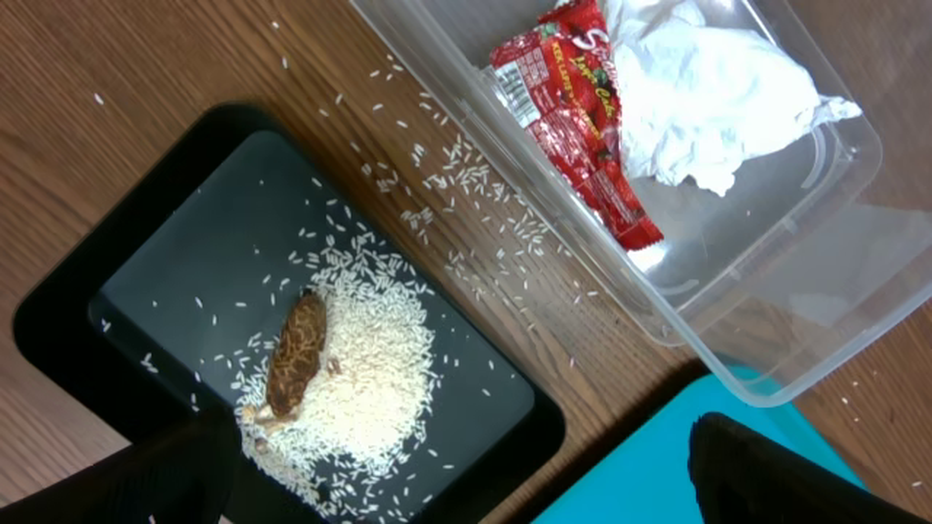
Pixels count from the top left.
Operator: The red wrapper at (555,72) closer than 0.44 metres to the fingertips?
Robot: Yes
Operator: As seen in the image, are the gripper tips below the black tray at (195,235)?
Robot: Yes
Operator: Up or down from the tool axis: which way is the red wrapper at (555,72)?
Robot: up
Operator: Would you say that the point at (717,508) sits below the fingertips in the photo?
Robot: Yes
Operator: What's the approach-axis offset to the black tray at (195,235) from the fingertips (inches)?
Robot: 7.4
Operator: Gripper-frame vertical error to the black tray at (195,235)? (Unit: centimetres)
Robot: 3.6 down
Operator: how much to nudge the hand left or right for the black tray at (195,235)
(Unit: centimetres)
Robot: 16.3 to the left
